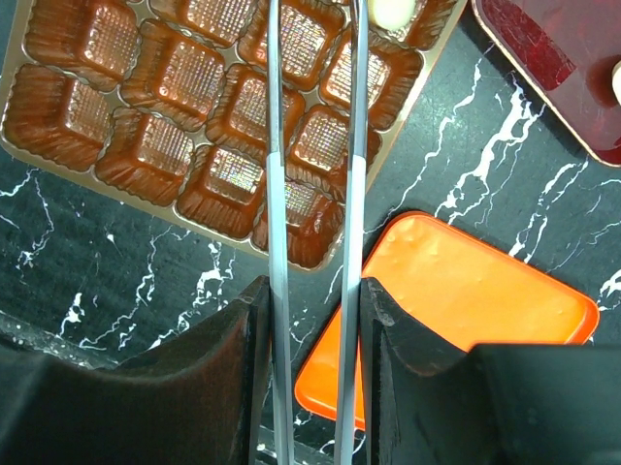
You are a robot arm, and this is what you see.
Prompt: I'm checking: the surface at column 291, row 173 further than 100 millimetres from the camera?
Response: yes

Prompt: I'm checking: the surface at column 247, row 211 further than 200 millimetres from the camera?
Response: yes

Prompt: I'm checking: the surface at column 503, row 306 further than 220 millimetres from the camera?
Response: yes

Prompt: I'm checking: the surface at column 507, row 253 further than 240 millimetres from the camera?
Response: yes

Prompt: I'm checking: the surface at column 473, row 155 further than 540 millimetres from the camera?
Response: no

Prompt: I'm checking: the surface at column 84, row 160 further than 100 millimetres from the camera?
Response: yes

